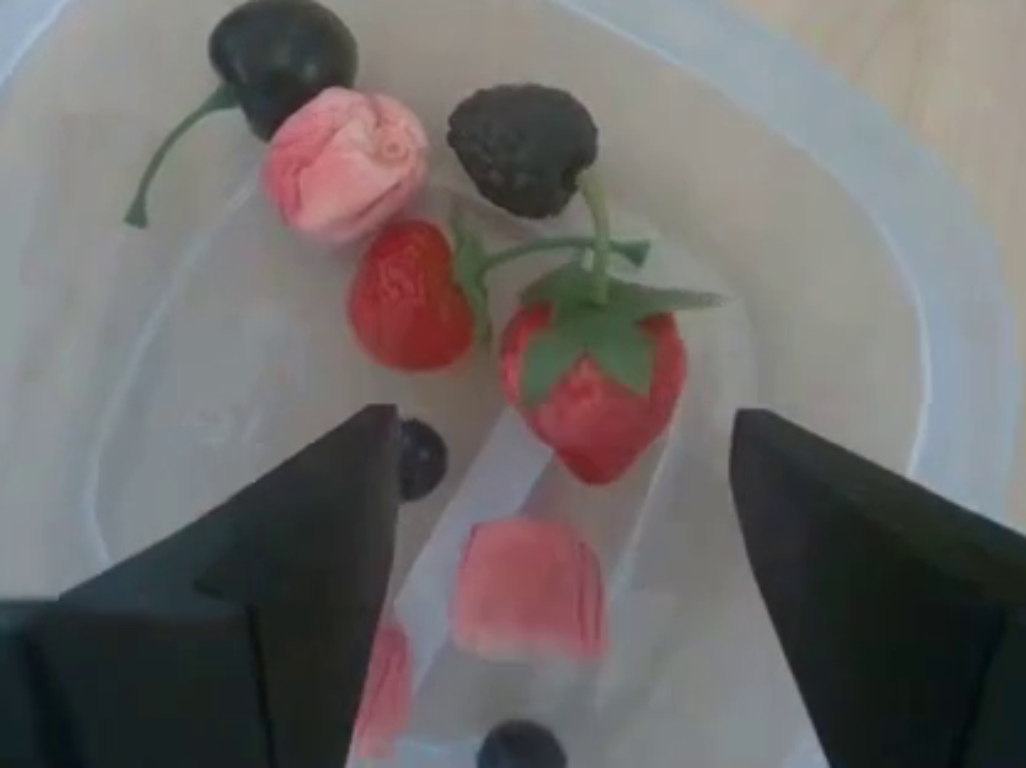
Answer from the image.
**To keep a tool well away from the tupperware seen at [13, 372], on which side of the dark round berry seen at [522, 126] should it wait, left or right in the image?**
right

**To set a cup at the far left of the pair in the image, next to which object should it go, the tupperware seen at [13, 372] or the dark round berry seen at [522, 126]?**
the tupperware

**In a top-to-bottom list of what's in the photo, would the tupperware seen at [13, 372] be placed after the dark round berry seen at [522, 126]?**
yes

